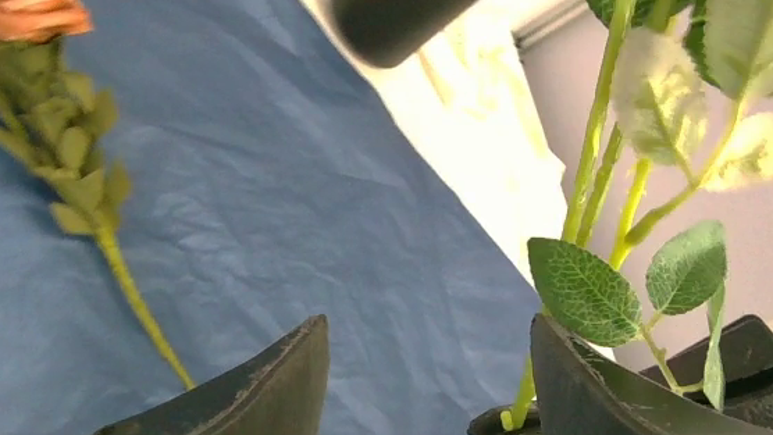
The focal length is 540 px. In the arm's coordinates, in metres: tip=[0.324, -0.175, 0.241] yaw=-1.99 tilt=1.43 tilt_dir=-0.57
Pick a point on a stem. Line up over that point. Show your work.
Stem: pixel (104, 236)
Where the gripper would land: (123, 432)
Offset right in the image ~ -0.039 m
Offset up in the image ~ 0.099 m
Image right, in the arm's axes = (cos(yaw), sin(yaw)) = (cos(-1.99), sin(-1.99)) = (-0.407, -0.913)
Image up, in the arm's axes = (-sin(yaw), cos(yaw)) = (0.913, -0.407)
Move = offset right * image right + offset up * image up = -0.039 * (-0.407, -0.913) + 0.099 * (0.913, -0.407) = (0.106, -0.005) m
Target = tip + move = (0.324, -0.175) + (0.106, -0.005) = (0.430, -0.180) m
Distance to move = sqrt(0.106**2 + (-0.005)**2) = 0.106 m
Lined up to begin with (within 0.02 m)? 0.106 >= 0.02, so no
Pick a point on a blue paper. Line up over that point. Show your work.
Blue paper: pixel (284, 203)
Where the gripper would land: (123, 432)
Offset right in the image ~ 0.074 m
Offset up in the image ~ 0.181 m
Image right, in the arm's axes = (cos(yaw), sin(yaw)) = (cos(-1.99), sin(-1.99)) = (-0.407, -0.913)
Image up, in the arm's axes = (-sin(yaw), cos(yaw)) = (0.913, -0.407)
Move = offset right * image right + offset up * image up = 0.074 * (-0.407, -0.913) + 0.181 * (0.913, -0.407) = (0.135, -0.141) m
Target = tip + move = (0.324, -0.175) + (0.135, -0.141) = (0.459, -0.316) m
Distance to move = sqrt(0.135**2 + (-0.141)**2) = 0.195 m
Lined up to begin with (within 0.02 m)? 0.195 >= 0.02, so no
